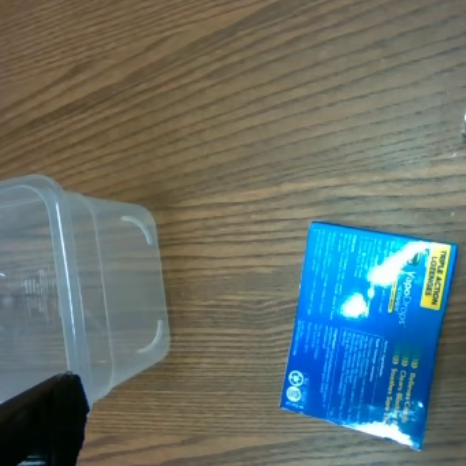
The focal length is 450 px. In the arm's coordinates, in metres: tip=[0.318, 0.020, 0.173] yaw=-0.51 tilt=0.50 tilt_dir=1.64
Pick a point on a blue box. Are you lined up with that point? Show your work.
Blue box: pixel (377, 275)
Where the gripper would land: (371, 297)
Error right in the image ≈ 0.003 m
Error up in the image ≈ 0.012 m
Image right, in the arm's axes = (cos(yaw), sin(yaw)) = (cos(-0.51), sin(-0.51)) = (0.873, -0.488)
Image up, in the arm's axes = (-sin(yaw), cos(yaw)) = (0.488, 0.873)
Move = error right * image right + error up * image up = 0.003 * (0.873, -0.488) + 0.012 * (0.488, 0.873) = (0.008, 0.009) m
New position = tip + move = (0.318, 0.020) + (0.008, 0.009) = (0.326, 0.029) m
Length of the move = sqrt(0.008^2 + 0.009^2) = 0.012 m
Lined up (within 0.02 m)? 0.012 < 0.02, so yes
